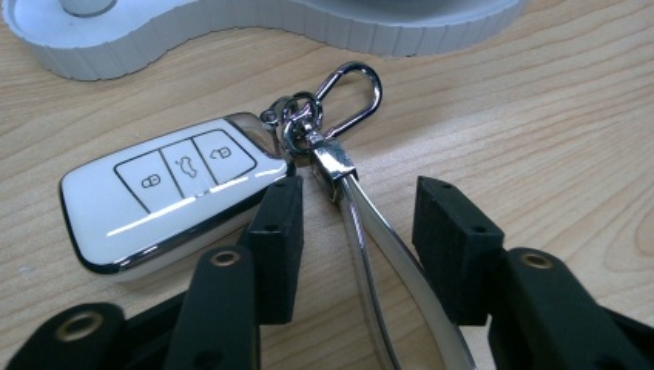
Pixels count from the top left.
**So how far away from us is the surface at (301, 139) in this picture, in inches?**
6.2 in or so.

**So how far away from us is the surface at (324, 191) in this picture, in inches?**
6.4 in or so.

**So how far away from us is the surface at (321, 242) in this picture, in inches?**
5.9 in or so.

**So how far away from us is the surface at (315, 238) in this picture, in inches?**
6.0 in or so.

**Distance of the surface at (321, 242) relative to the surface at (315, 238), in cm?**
0.4 cm or so.

